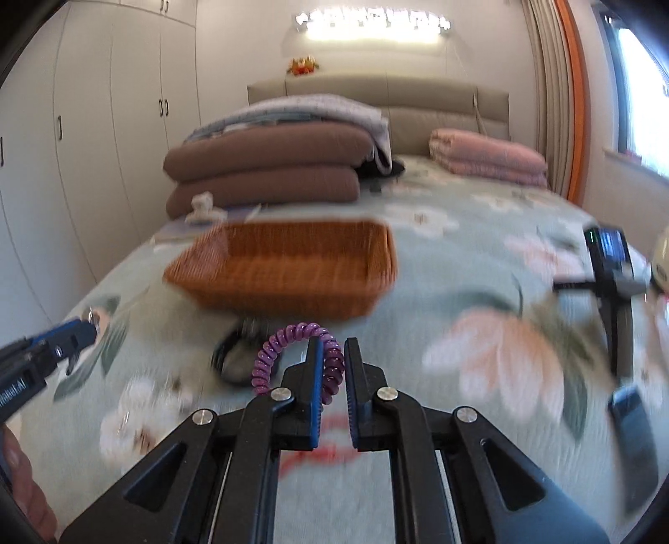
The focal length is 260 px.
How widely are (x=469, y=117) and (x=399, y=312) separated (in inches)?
70.52

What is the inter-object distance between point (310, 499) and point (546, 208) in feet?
3.594

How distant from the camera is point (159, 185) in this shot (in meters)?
1.320

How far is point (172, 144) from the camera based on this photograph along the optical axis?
1368 millimetres

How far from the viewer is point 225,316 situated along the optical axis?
311 mm

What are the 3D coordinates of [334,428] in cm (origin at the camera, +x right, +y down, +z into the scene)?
(0.1, 12.2, 18.5)

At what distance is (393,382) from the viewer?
0.220 m

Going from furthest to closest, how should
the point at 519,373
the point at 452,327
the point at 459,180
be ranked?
the point at 459,180 → the point at 452,327 → the point at 519,373

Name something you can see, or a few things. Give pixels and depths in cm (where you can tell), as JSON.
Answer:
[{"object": "black watch", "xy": [238, 356], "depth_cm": 25.4}, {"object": "small tripod", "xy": [611, 268]}, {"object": "basket", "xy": [289, 268], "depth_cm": 37.8}, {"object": "purple coil hair tie", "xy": [293, 352]}]

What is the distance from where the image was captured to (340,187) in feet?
2.174

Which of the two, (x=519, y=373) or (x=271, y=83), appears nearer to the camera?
(x=519, y=373)

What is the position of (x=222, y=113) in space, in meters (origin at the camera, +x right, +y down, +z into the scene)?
(-0.897, -1.326, 1.615)

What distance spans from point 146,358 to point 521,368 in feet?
1.417

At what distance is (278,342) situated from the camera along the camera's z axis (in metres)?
0.136

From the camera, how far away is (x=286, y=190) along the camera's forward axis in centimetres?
66.5

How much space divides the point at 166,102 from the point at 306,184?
1.549 metres

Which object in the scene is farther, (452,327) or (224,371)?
(452,327)

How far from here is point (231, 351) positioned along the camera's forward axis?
260mm
